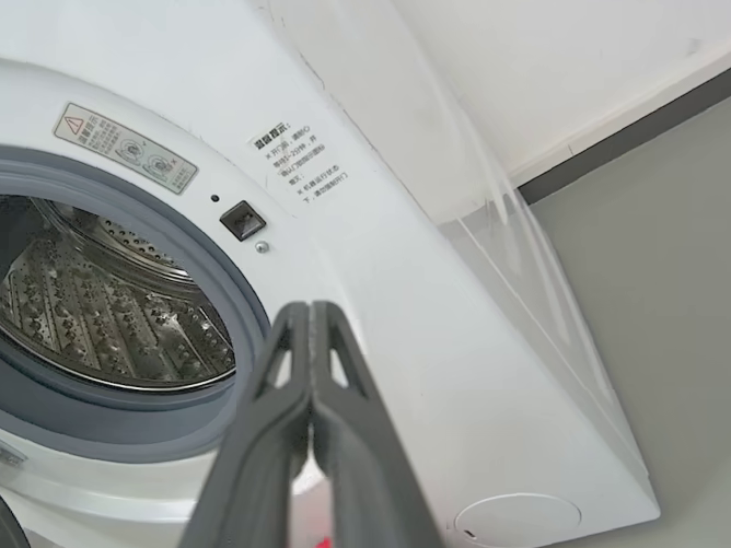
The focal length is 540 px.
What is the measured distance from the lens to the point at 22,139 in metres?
0.305

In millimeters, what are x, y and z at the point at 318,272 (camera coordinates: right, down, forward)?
(-32, -1, 359)

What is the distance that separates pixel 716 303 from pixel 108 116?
2.196 ft

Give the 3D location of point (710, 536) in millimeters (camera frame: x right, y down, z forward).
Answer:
(310, 237, 506)

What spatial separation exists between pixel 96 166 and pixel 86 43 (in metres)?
0.085

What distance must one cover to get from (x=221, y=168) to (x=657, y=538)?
1.723 feet

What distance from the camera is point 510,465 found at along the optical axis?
1.523 feet

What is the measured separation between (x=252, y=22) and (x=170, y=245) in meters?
0.158

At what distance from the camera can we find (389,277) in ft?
1.113

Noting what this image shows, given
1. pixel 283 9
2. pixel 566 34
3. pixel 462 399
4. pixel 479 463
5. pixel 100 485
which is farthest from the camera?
pixel 566 34

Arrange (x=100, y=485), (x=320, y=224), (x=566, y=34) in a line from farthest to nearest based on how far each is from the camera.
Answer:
(x=566, y=34) → (x=100, y=485) → (x=320, y=224)

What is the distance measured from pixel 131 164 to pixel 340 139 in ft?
0.436

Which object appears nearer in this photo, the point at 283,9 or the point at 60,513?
the point at 283,9

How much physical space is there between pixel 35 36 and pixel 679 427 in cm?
65.8

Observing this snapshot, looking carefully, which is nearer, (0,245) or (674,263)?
(0,245)

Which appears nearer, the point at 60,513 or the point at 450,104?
the point at 60,513

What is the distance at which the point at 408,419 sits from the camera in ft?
1.395

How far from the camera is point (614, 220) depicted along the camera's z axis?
2.789 ft

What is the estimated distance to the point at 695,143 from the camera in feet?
2.779

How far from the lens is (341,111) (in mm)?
276

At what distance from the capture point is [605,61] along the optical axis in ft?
2.779

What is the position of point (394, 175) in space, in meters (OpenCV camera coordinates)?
(0.015, -0.054, 0.300)

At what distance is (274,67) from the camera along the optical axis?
10.24 inches
